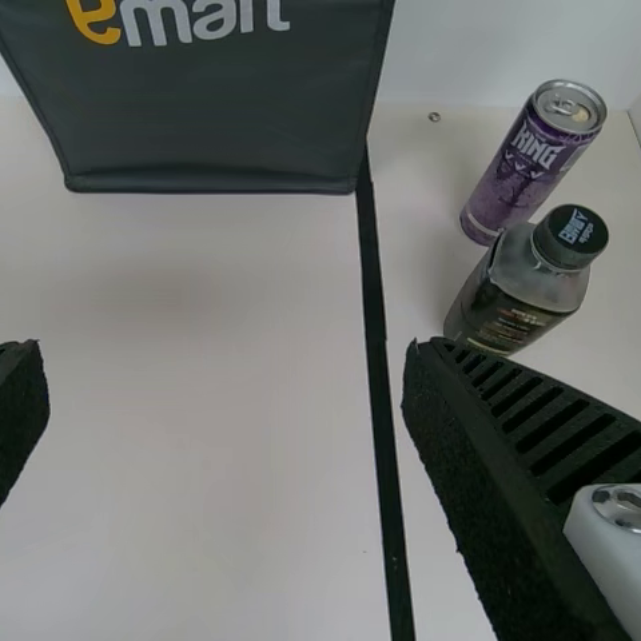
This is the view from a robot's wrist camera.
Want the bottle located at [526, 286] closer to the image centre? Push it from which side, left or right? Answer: Right
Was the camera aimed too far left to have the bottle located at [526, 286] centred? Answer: Yes
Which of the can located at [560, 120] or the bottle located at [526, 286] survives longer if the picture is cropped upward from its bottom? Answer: The can
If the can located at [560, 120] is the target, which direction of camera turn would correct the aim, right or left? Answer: Right
